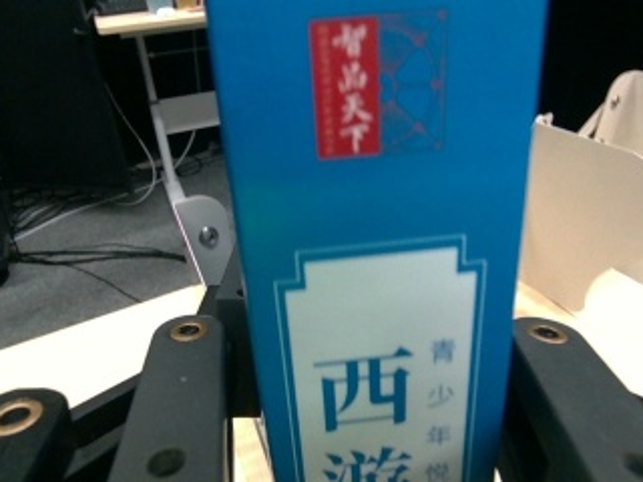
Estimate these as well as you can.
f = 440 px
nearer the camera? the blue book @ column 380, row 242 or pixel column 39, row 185 The blue book @ column 380, row 242 is closest.
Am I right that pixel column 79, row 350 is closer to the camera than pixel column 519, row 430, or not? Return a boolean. false
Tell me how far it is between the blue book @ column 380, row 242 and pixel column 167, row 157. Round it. My estimate is 195 cm.
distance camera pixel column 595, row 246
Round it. Maybe 31 cm.
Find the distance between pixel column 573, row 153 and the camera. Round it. Somewhere near 30 cm.
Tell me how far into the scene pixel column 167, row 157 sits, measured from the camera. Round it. Close to 185 cm.
